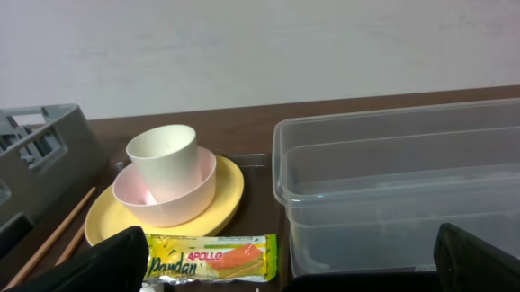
If you guide a person facing the camera toward the cup by clock directions, with 12 straight ahead, is it closer to 9 o'clock or 3 o'clock? 3 o'clock
Someone directly in front of the camera, looking back at it, wants to face the pink bowl at <165, 214>. Should they turn left or right? right
Cutting away the image from the bottom up, is the cup gone before the green-and-orange snack wrapper? no
Suppose I mirror this picture across its vertical axis. Would the cup then appear on the right or left? right
To look directly at the pink bowl at <165, 214>, should a person sharing the camera's viewpoint turn right or left? left
